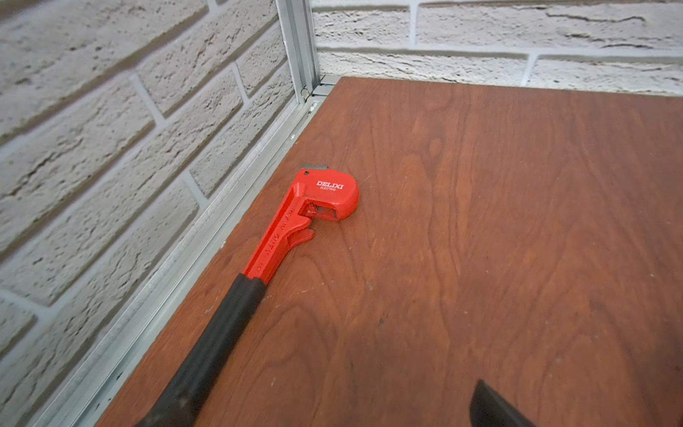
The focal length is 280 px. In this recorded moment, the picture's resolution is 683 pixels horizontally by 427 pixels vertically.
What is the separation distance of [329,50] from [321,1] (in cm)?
5.5

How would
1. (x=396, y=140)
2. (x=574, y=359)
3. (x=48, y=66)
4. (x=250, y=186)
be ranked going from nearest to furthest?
1. (x=574, y=359)
2. (x=48, y=66)
3. (x=396, y=140)
4. (x=250, y=186)

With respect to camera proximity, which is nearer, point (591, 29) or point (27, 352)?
point (27, 352)

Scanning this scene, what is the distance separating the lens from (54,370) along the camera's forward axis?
0.208m

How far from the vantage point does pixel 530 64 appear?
0.359m

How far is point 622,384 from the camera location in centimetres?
14.8

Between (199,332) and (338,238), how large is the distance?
12.0 centimetres

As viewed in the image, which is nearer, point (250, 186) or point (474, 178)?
point (474, 178)

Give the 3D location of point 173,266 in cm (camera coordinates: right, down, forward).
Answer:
(-17.1, 5.1, 28.0)

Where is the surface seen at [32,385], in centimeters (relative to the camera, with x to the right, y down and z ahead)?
(-23.2, 12.1, 19.6)

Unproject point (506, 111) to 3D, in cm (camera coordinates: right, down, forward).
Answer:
(17.3, -9.9, 31.3)

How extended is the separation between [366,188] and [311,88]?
248mm

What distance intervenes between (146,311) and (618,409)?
338mm

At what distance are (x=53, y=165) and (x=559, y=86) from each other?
0.499 m

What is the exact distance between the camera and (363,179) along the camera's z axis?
27.2cm

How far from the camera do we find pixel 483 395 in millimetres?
82

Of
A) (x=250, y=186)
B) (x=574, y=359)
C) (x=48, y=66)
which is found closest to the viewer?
(x=574, y=359)

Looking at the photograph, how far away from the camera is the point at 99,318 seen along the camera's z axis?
0.769 feet

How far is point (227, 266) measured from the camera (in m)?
0.224

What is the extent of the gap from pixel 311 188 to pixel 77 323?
0.712 feet

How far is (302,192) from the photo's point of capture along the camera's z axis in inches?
9.49

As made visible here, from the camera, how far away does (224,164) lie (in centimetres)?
34.4

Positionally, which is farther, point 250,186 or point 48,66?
point 250,186
